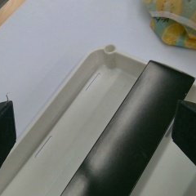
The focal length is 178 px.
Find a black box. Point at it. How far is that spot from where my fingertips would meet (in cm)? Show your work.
Where the fingertips would meet: at (89, 109), depth ≈ 11.4 cm
Black box: at (129, 131), depth ≈ 17.0 cm
Ahead = object depth - fingertip depth = 17.0 - 11.4 = 5.6 cm
Right of the fingertips ≈ 4.3 cm
Down from the fingertips ≈ 2.4 cm
Distance = √(ahead² + right² + down²) = √(5.6² + 4.3² + 2.4²) = 7.5 cm
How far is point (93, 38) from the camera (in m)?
0.30
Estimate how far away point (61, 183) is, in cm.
21.6
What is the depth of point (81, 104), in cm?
25.2
